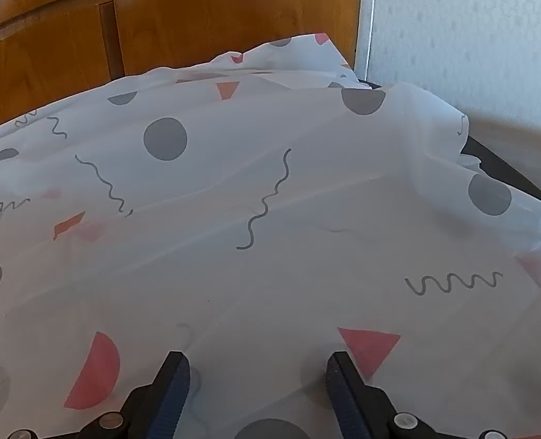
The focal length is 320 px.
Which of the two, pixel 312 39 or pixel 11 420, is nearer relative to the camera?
pixel 11 420

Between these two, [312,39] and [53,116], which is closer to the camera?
[53,116]

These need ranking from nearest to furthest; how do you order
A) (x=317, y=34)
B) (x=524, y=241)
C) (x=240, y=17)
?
(x=524, y=241) < (x=317, y=34) < (x=240, y=17)

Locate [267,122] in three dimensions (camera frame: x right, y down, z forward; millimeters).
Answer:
(-1, -64, 205)

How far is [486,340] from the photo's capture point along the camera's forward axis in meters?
0.122

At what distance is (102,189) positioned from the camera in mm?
212

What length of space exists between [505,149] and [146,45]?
1.575ft

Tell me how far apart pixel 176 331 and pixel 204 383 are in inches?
1.10

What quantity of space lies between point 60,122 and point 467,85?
1.584ft

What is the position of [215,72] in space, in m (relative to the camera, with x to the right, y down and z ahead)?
(-0.063, -0.181, 0.357)

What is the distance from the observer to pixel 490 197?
17.3 centimetres

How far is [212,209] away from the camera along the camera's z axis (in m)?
0.188

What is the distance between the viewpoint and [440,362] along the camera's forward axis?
11.6cm

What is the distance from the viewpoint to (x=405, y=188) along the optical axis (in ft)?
0.679

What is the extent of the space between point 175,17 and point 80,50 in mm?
129

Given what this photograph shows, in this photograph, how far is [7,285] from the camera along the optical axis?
0.142 metres

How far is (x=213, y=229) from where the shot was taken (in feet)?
0.575
